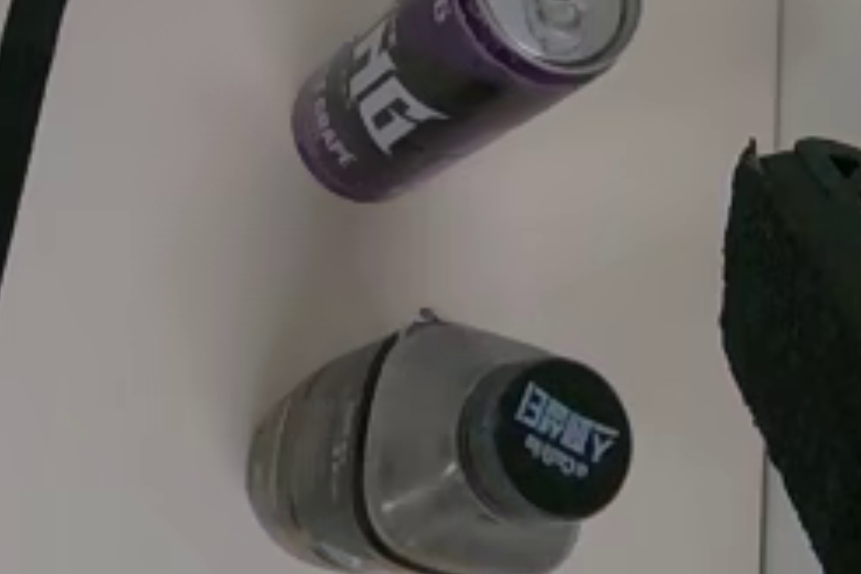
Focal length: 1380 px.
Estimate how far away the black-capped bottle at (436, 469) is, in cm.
35.6
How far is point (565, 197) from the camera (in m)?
0.54
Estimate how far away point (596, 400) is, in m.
0.34
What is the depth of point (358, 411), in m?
0.37
